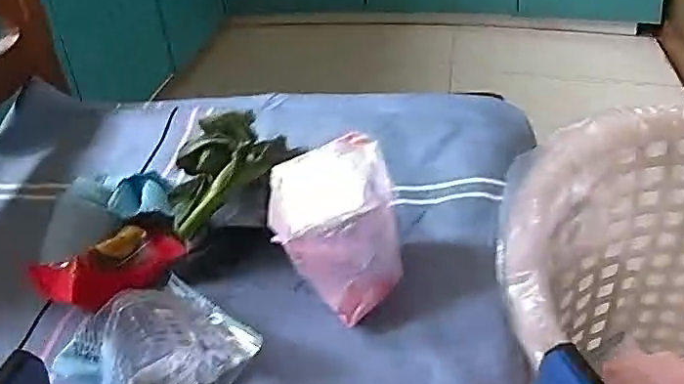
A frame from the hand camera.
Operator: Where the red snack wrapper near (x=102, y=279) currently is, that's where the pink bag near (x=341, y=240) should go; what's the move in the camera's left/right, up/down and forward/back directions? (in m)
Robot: 0.128m to the left; 0.026m down; 0.036m forward
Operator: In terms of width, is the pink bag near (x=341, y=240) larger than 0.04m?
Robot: yes
